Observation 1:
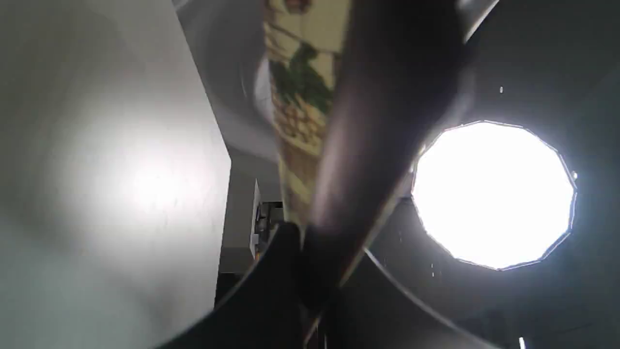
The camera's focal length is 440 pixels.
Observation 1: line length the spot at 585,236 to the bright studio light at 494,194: 2.0 m
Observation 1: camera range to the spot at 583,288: 4.2 m
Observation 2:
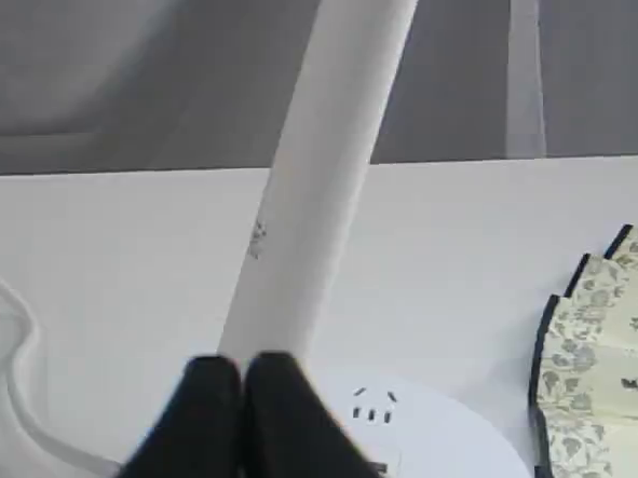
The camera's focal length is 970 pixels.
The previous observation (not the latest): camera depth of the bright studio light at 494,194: 2.6 m
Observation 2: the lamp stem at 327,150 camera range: 0.3 m
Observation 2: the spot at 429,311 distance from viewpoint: 0.5 m
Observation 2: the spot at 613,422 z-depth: 0.5 m
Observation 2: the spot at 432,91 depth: 1.4 m
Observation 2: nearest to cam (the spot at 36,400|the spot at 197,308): The spot at 36,400
